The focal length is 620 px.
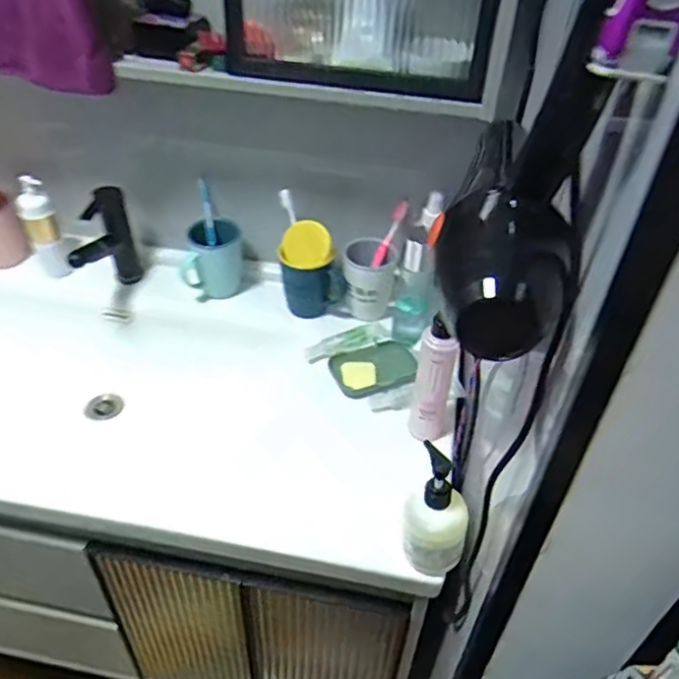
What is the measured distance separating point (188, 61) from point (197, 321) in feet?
1.367

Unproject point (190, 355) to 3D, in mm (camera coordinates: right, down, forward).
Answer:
(-254, 28, 1048)

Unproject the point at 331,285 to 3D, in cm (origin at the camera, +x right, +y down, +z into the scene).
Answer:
(-1.3, -8.5, 97.4)

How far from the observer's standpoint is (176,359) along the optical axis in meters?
1.051

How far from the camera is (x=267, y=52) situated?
74.8 cm

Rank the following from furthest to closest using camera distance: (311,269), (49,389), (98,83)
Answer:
(49,389), (311,269), (98,83)

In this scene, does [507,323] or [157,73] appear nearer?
[507,323]

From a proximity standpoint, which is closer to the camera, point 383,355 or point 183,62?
point 183,62

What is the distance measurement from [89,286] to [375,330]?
19.44 inches

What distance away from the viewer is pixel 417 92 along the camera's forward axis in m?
0.739

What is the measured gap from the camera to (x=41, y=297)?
1047 millimetres

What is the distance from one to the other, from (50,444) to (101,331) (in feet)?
0.671

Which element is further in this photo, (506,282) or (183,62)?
(183,62)

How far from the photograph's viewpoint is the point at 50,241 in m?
1.017

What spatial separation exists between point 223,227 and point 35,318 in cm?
35.7

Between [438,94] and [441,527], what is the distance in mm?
489

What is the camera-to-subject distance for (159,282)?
40.71 inches

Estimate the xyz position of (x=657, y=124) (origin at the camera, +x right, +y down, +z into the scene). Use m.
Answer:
(0.148, -0.100, 0.286)

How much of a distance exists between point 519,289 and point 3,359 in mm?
947

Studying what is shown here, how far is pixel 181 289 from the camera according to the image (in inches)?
40.40

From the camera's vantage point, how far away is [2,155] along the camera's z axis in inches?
45.82

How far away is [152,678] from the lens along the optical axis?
104.2 cm

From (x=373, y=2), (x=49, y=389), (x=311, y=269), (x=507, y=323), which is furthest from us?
(x=49, y=389)
